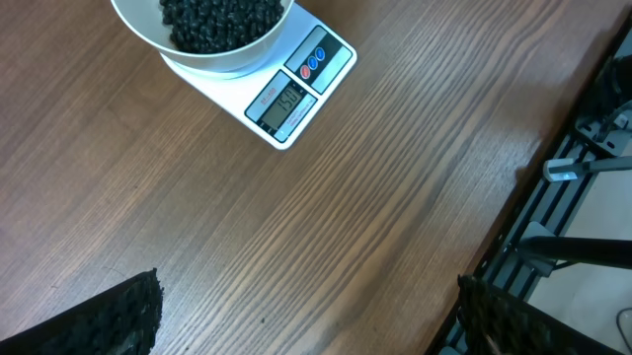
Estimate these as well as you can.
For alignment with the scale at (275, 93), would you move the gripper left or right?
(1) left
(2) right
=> 1
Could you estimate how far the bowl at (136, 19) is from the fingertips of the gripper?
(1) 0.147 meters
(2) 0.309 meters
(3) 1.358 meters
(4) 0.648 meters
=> 2
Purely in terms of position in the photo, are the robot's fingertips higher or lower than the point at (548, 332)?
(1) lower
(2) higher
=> 2
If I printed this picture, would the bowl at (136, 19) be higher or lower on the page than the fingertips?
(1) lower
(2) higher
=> 2
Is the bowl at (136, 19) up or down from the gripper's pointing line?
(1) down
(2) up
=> 2
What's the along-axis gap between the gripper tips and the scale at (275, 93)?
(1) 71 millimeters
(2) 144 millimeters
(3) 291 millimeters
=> 3
